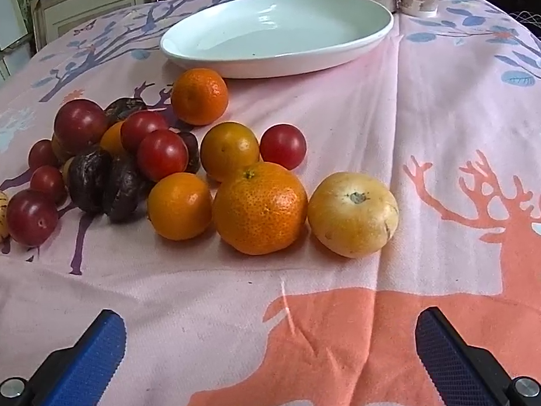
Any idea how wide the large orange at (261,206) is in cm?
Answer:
4.5 cm
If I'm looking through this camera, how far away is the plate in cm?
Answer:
39.6 cm
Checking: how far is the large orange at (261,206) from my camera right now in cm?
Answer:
16.3 cm
